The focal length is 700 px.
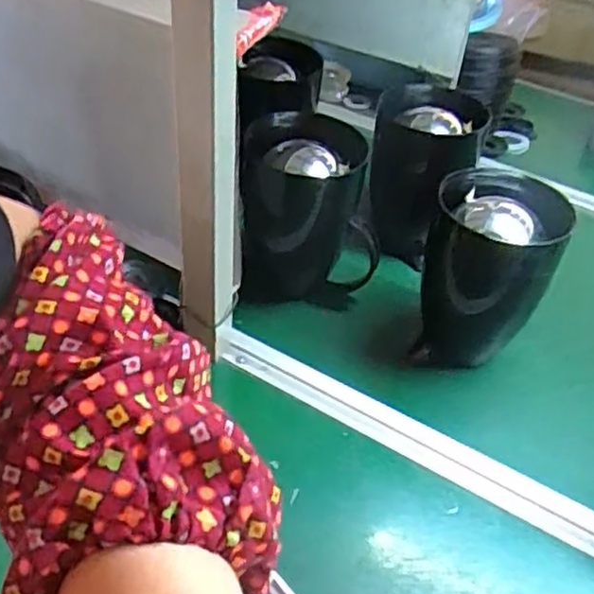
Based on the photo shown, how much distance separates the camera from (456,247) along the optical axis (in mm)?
661

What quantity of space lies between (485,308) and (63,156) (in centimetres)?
46.3

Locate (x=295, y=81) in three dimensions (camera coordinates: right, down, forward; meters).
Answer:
(-0.002, -0.258, 0.838)

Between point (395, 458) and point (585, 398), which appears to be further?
point (585, 398)

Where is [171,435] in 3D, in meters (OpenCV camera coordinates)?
(-0.044, 0.048, 0.242)

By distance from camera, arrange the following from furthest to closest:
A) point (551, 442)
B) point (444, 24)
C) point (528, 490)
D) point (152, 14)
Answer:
point (444, 24) > point (551, 442) > point (528, 490) > point (152, 14)

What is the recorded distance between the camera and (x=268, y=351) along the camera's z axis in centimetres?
73.1

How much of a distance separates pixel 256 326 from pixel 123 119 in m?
0.27

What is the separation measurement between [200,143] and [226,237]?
97 millimetres

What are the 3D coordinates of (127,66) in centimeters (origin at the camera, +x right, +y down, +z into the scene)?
(-15.0, -20.4, 61.6)

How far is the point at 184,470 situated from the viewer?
0.25 meters

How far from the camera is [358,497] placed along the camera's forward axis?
619 millimetres

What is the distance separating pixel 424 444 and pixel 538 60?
1.37m

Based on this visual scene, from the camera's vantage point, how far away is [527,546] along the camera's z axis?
0.60m

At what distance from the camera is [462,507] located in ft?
2.04

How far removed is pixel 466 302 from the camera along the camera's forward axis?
0.71 m

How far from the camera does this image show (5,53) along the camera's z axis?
2.211 feet

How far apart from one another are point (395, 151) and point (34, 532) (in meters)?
0.77

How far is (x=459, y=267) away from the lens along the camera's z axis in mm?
679

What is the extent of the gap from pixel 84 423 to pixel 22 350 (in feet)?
0.14

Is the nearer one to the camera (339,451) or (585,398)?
(339,451)

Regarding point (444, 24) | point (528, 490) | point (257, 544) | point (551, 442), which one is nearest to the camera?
point (257, 544)

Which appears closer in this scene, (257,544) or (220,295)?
(257,544)
